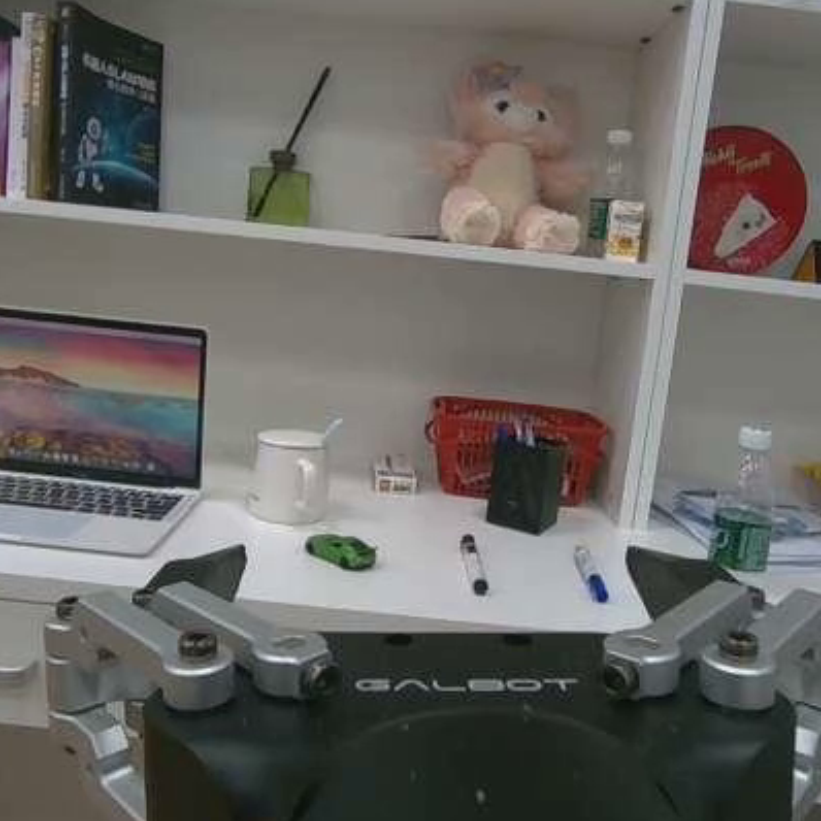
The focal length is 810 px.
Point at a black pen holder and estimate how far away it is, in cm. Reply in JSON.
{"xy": [527, 481], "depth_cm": 99.3}
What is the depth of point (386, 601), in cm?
75.7
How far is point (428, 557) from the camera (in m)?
0.884
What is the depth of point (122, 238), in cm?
117.6
